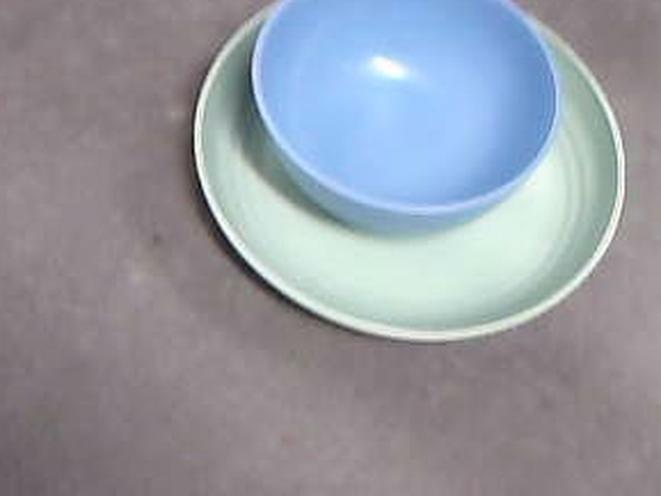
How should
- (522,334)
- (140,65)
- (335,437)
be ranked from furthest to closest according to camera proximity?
(140,65) > (522,334) > (335,437)

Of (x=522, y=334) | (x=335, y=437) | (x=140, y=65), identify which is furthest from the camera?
(x=140, y=65)

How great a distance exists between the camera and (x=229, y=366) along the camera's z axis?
1.465 feet

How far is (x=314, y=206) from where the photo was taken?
0.49m

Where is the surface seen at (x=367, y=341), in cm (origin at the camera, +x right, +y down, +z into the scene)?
(1.6, 4.1, 45.7)

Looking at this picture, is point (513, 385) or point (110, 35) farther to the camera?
point (110, 35)

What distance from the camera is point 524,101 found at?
486mm

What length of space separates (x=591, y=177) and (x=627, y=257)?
45mm

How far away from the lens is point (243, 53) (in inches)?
20.00

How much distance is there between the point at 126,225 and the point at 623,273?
231 millimetres

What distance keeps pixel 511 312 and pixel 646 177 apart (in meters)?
0.12

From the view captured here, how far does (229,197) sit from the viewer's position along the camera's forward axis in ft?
1.55

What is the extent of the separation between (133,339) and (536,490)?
182 millimetres

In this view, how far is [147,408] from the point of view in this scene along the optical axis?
0.43m

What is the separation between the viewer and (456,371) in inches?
17.85

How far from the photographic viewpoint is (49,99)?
0.51m

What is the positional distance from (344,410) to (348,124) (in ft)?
0.47

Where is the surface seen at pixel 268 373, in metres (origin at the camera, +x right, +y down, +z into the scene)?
(-0.026, 0.054, 0.446)

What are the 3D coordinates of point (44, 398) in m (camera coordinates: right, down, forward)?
(-0.115, 0.062, 0.435)

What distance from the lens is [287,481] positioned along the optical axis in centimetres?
42.3

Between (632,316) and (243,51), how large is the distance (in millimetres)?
223

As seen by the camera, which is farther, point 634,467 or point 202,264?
point 202,264

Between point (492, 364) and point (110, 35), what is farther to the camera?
point (110, 35)
